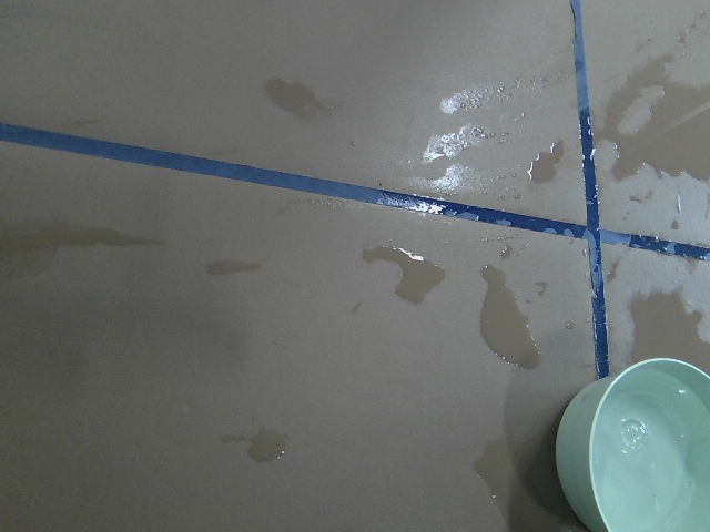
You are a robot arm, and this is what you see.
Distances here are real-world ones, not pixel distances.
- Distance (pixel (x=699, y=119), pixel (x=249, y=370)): 411 mm
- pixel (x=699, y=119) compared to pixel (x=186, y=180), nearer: Pixel (x=186, y=180)
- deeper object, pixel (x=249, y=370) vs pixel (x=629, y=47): Pixel (x=629, y=47)
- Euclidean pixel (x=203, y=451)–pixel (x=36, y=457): 76 mm
